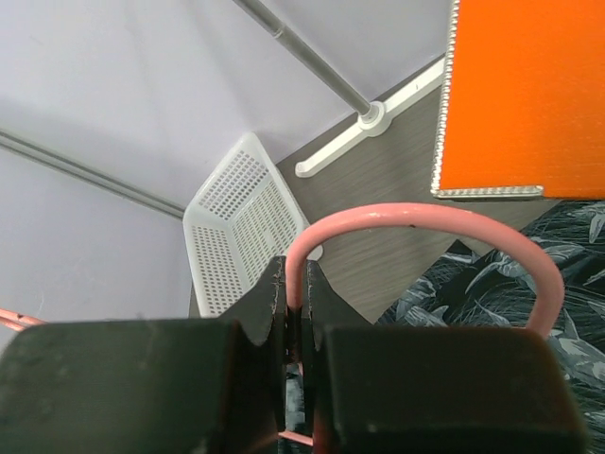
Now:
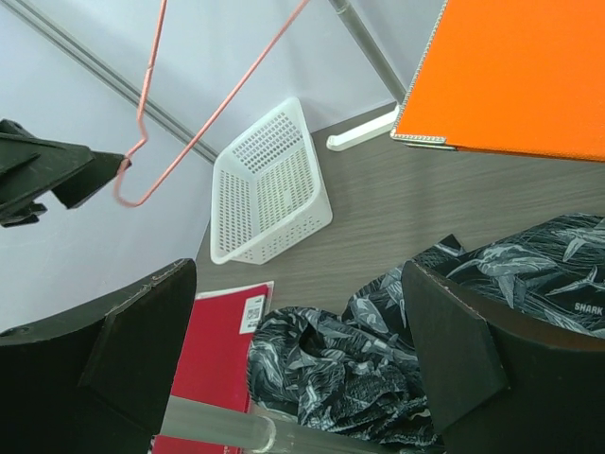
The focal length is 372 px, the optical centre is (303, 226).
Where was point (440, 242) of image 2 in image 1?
[448, 251]
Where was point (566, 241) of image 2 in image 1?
[587, 220]
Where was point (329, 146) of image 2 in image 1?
[298, 173]
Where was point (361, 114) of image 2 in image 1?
[323, 133]
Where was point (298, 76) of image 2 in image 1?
[248, 110]
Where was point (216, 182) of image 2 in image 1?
[189, 240]
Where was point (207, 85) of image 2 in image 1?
[155, 142]
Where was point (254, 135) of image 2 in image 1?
[218, 181]
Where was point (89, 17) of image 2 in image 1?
[9, 101]
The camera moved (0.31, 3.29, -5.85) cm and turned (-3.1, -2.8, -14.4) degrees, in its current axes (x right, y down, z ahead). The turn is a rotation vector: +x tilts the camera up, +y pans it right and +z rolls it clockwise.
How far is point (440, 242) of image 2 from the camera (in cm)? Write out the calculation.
In image 1: (448, 251)
Lens distortion: small
Corrected for the turn = (448, 251) rotated by (3.1, 2.8, 14.4) degrees = (460, 269)
Parallax in y = 269 - 242 = 27 px
Pixels from centre = 269 - 226 = 43 px
Depth = (focal length * move down - pixels from centre * move ahead) / parallax = (372 * 3.29 - 43 * (-5.85)) / 27 = (1223.88 - (-251.55)) / 27 = 1475.43 / 27 = 54.6 cm
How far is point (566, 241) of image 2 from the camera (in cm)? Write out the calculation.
In image 1: (587, 220)
Lens distortion: small
Corrected for the turn = (587, 220) rotated by (3.1, 2.8, 14.4) degrees = (611, 275)
Parallax in x = 611 - 566 = 45 px
Pixels from centre = 611 - 303 = 308 px
Depth = (focal length * move right - pixels from centre * move ahead) / parallax = (372 * 0.31 - 308 * (-5.85)) / 45 = (115.32 - (-1801.8)) / 45 = 1917.12 / 45 = 42.6 cm
